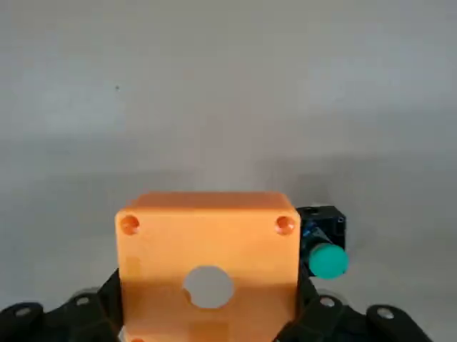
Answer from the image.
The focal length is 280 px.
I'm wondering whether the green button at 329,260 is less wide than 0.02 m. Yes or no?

no

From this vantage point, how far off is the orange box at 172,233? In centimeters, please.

Approximately 11.4 cm.

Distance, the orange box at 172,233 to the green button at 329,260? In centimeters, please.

approx 20.8 cm

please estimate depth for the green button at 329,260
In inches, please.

Depth: 10.7 in.

